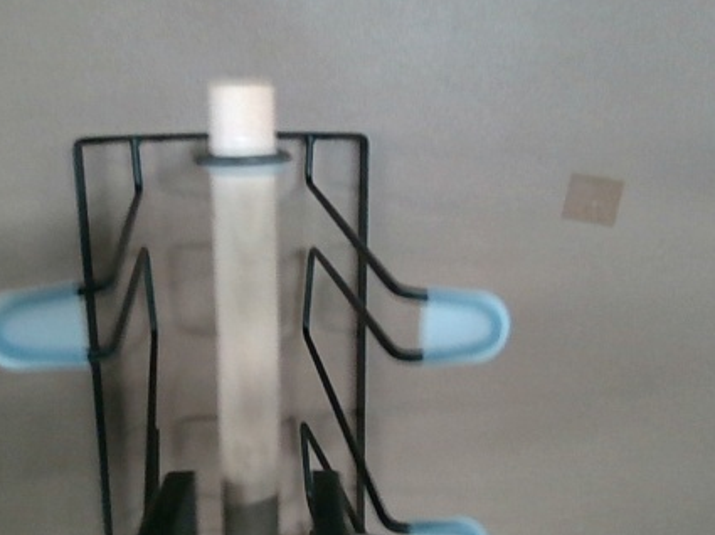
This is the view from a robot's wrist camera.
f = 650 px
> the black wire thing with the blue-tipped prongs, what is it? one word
rack
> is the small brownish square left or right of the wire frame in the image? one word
right
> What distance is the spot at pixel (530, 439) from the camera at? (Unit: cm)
36.6 centimeters.
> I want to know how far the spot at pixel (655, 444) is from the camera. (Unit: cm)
38.3 centimeters.
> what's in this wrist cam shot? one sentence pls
A black wire rack with light blue tipped prongs and a pale upright rod in its middle, against a plain grey surface with a small brownish square on it.
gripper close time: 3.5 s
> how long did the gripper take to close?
The gripper took 3.5 s to close.
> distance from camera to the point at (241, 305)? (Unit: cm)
13.3 centimeters.
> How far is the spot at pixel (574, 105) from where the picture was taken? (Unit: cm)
32.9 centimeters.
